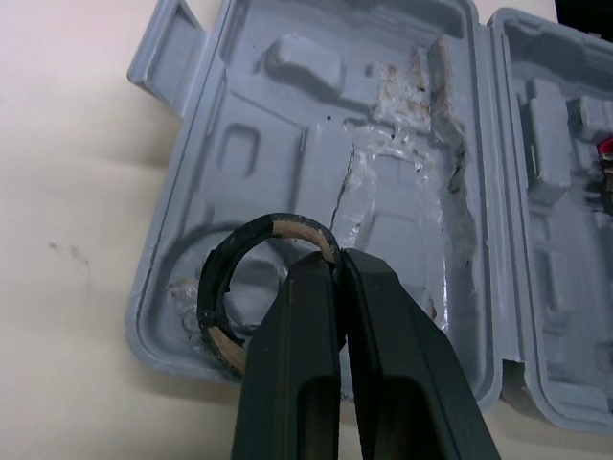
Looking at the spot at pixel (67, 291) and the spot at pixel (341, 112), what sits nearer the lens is the spot at pixel (67, 291).
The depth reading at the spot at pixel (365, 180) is 154 mm.
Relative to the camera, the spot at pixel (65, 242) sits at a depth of 131 mm.
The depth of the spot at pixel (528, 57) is 201 mm.
